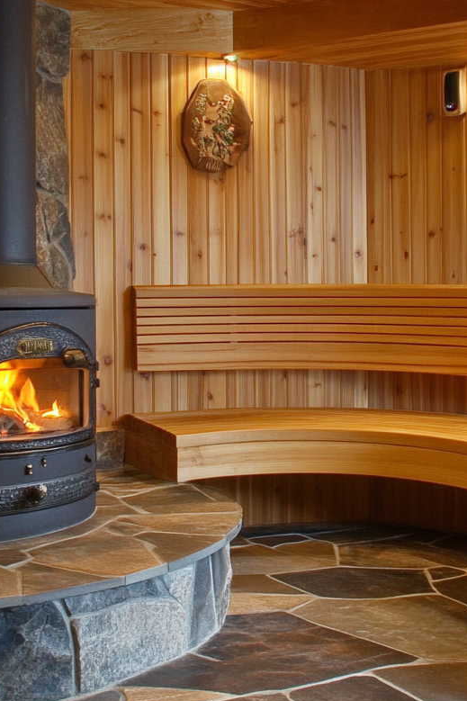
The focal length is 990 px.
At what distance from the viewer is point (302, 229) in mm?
5331

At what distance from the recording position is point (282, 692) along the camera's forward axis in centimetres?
306

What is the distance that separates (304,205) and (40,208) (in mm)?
1469

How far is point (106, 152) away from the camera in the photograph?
493cm

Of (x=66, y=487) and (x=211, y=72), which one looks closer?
(x=66, y=487)

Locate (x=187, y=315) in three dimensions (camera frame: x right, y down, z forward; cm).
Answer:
(-23, -18, 502)

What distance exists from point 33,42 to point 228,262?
1813 mm

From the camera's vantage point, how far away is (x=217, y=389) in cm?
524

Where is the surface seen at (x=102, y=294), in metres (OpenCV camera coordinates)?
(-0.66, -0.28, 4.99)

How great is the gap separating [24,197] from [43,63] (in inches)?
48.6

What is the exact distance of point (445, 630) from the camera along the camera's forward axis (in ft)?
11.9

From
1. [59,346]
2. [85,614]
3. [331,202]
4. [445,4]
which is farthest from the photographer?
[331,202]

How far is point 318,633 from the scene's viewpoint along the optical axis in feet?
11.8

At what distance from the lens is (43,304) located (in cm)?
359

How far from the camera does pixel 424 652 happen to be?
3392mm

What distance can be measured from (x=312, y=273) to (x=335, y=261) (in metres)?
0.16

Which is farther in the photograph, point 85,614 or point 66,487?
point 66,487

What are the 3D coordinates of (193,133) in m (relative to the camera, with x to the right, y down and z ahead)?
(-0.20, -1.12, 5.03)

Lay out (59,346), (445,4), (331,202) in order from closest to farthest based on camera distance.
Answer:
1. (59,346)
2. (445,4)
3. (331,202)

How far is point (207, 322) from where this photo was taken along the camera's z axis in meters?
5.07

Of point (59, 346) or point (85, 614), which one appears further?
point (59, 346)

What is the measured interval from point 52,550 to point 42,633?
0.43 m

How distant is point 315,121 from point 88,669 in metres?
3.28
